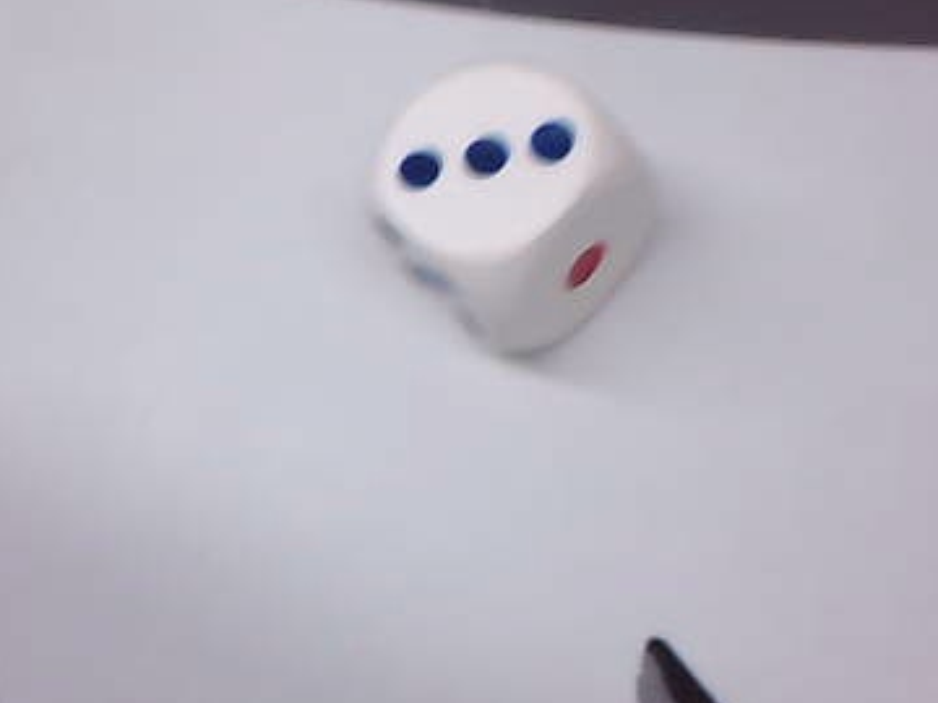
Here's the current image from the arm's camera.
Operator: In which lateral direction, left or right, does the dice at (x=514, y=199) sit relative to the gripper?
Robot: right
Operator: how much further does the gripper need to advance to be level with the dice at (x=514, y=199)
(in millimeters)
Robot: 288
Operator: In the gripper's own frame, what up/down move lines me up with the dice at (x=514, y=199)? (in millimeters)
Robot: 135 down
